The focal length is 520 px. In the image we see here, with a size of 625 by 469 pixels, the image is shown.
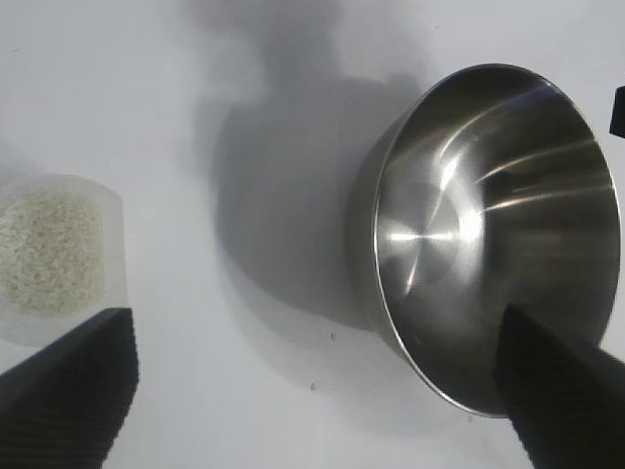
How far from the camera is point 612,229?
0.330 metres

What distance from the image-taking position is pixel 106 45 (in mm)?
313

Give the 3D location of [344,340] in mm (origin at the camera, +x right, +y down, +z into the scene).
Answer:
(23, 76, 380)

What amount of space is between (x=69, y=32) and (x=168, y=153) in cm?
8.7

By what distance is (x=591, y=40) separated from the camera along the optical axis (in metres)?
0.456

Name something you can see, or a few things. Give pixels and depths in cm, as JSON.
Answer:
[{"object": "rice container", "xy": [50, 252], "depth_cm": 28.0}]

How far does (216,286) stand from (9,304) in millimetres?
112

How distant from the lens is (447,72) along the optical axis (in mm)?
402

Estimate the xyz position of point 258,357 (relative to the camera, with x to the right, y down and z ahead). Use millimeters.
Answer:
(-36, 81, 350)

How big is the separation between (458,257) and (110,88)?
0.857ft

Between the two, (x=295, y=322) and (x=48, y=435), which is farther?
(x=295, y=322)

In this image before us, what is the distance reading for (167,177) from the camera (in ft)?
1.046

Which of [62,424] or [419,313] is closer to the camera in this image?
[62,424]

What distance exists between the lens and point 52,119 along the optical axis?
11.71 inches

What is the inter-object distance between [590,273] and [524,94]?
12.6 centimetres

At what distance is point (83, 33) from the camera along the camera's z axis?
308 millimetres

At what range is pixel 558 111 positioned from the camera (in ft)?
1.039
